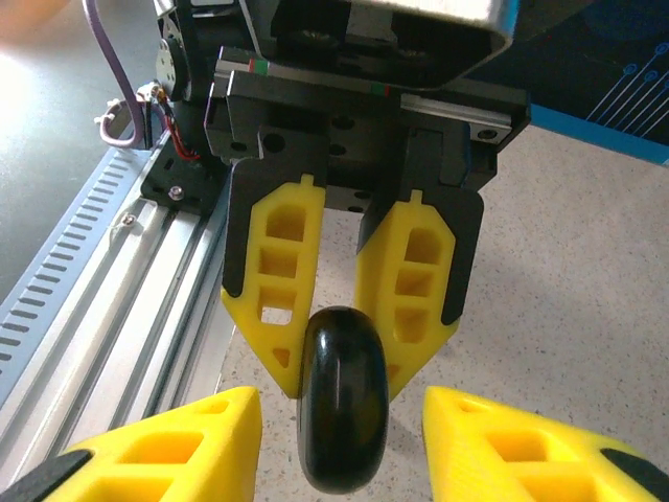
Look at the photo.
What is the Euclidean distance between the case at (344, 409) and pixel (107, 410)? A rough figure will do.
Answer: approximately 26 cm
Measure pixel (53, 220) to pixel (381, 485), straight line. A rough figure will do.
Answer: approximately 35 cm
Which one is more distant from the lens: pixel (148, 269) or the case at (344, 409)?
Answer: pixel (148, 269)
Give the range difference of pixel (52, 388) relative to pixel (251, 483). A rough figure will do.
Answer: approximately 20 cm
